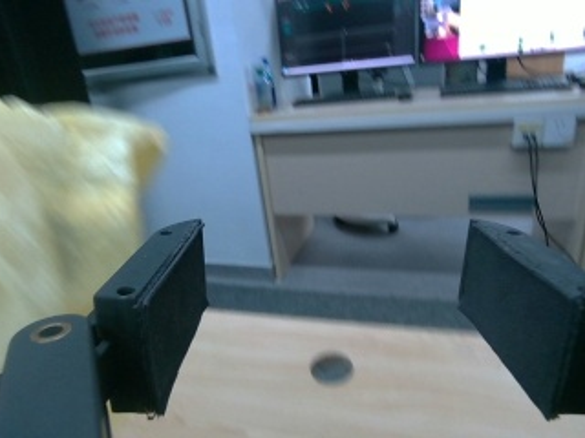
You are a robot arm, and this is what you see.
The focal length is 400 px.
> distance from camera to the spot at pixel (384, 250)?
The depth is 1888 mm.
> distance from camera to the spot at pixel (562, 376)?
The depth is 69 mm.
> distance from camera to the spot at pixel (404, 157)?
The depth is 1398 mm.
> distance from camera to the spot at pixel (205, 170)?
The depth is 1658 mm.
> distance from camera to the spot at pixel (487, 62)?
The depth is 1542 mm.
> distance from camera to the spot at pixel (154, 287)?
The depth is 72 mm.
